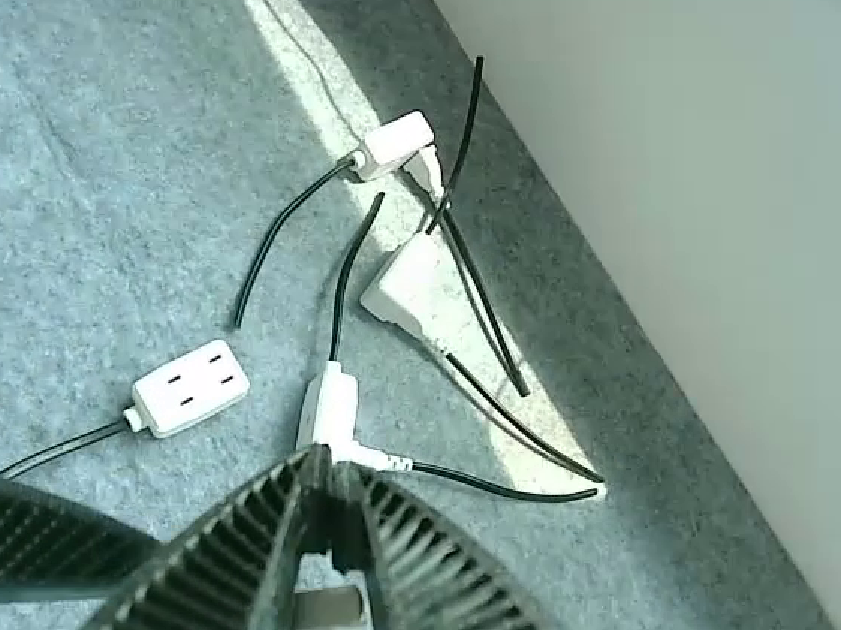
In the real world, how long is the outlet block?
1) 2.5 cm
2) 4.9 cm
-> 2
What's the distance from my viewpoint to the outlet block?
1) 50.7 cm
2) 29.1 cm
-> 2
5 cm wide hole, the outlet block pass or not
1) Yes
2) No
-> 1
